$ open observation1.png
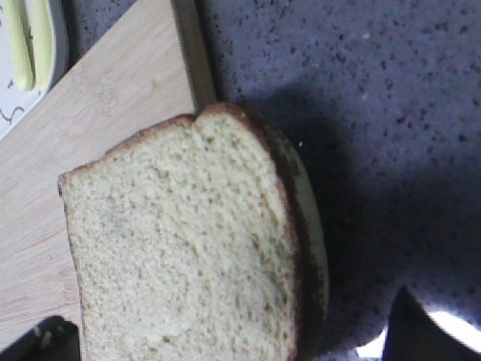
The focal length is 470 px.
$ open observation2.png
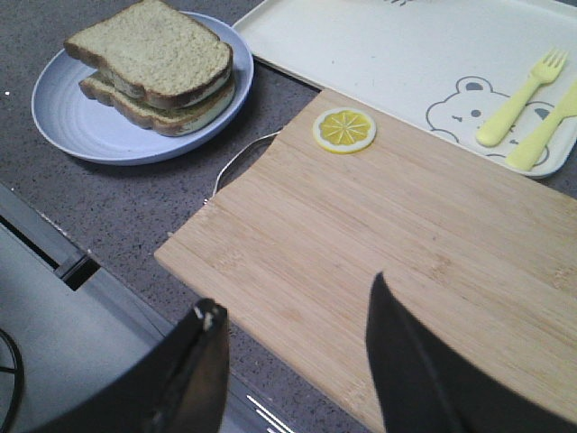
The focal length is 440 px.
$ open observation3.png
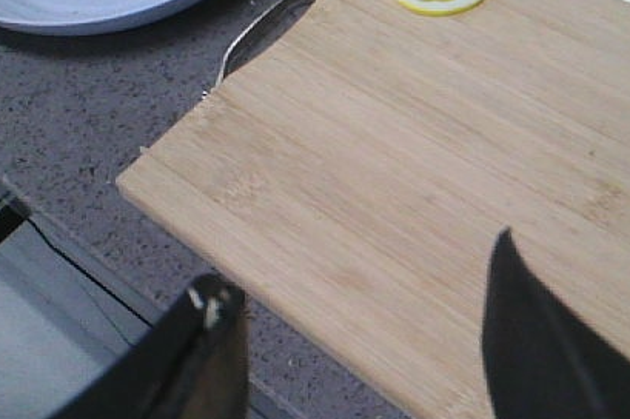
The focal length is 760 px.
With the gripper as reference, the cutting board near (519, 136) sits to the right.
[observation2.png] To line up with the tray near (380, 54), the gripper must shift right.
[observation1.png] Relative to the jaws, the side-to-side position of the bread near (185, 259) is 1.7 cm to the left.
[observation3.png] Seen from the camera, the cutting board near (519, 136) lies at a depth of 35.5 cm.
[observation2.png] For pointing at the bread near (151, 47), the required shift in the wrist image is up.
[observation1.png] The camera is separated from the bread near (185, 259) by 18.2 cm.
